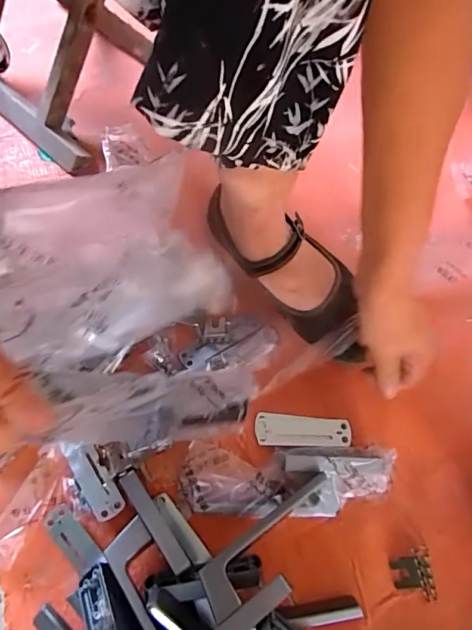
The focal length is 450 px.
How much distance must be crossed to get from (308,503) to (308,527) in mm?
34

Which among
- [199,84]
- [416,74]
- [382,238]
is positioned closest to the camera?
[199,84]

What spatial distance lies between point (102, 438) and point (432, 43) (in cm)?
31.0

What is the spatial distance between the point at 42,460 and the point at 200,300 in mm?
264

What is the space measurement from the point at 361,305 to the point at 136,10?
0.845 feet

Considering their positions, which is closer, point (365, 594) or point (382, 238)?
point (382, 238)

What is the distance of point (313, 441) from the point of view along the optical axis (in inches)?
18.07

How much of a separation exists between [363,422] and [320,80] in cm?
33.5

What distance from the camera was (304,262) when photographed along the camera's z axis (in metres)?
0.471

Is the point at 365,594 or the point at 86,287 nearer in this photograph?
the point at 86,287

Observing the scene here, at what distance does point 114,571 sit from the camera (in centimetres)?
36.9

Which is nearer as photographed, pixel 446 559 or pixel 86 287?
pixel 86 287

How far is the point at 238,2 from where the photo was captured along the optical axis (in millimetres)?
193

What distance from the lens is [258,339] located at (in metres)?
0.468

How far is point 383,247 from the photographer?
34.3 cm

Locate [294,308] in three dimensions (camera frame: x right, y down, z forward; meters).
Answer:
(0.062, -0.007, 0.471)

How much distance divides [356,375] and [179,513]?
231 millimetres

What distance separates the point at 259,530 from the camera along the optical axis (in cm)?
37.4

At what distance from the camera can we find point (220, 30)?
0.659ft

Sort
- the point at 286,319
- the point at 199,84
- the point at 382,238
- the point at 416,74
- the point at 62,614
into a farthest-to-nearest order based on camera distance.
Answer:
the point at 286,319 > the point at 62,614 > the point at 382,238 > the point at 416,74 > the point at 199,84

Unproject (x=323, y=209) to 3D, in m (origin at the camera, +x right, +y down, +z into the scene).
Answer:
(0.115, -0.137, 0.584)

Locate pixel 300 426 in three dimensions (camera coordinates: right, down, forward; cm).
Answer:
(6.6, 11.5, 46.1)

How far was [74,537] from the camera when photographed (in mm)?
407
